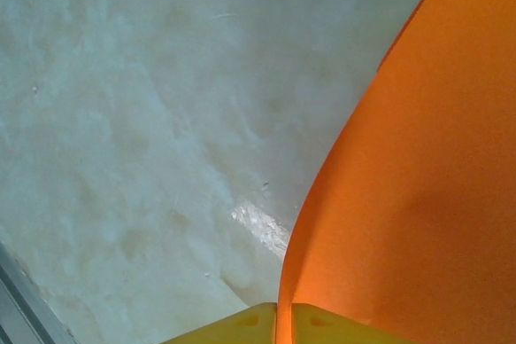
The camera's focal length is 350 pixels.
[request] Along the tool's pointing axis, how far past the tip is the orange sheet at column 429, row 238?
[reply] 0.01 meters
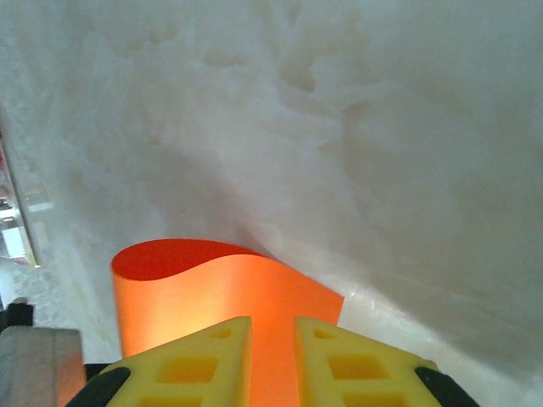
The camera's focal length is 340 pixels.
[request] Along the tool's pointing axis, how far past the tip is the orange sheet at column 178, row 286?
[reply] 0.02 meters
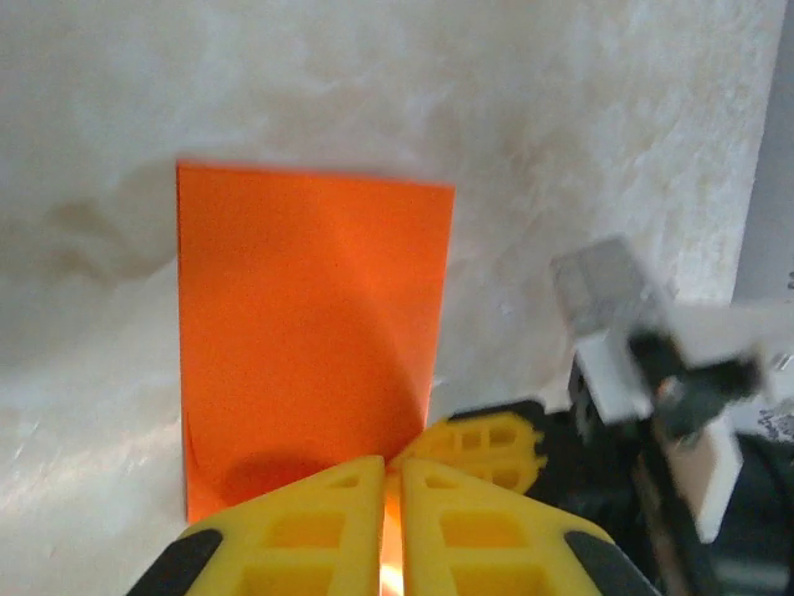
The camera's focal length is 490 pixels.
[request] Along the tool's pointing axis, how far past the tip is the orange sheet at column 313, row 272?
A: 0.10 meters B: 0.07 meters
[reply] B
